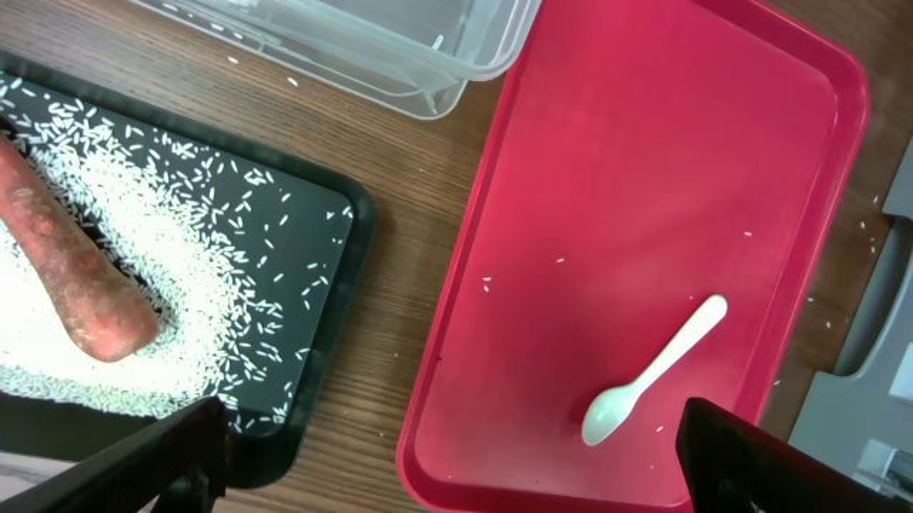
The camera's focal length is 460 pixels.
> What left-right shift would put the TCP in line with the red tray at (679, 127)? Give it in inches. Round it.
right: 6 in
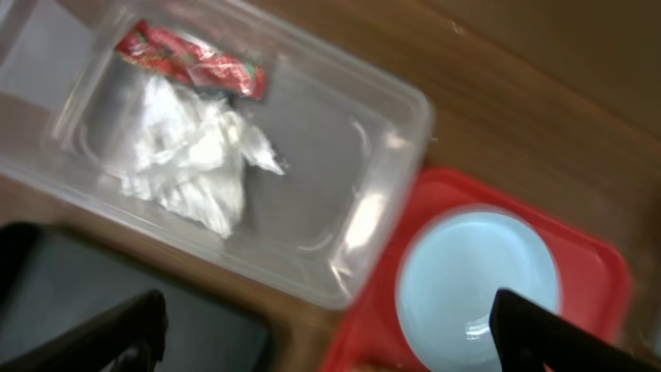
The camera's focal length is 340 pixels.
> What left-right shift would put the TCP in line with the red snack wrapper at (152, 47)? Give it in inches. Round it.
left: 7 in
